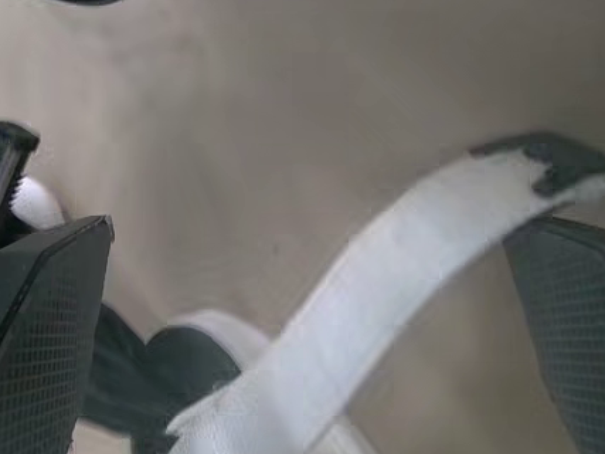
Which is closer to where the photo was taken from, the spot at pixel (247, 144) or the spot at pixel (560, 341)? the spot at pixel (560, 341)
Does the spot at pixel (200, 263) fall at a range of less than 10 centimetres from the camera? no
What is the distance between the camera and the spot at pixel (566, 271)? 8.2 centimetres
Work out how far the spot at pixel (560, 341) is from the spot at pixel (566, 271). 1.0 centimetres
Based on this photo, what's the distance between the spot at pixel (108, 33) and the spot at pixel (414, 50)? 16.1 centimetres
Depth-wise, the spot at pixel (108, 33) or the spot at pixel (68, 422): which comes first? the spot at pixel (68, 422)
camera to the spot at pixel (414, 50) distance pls 12.6 centimetres
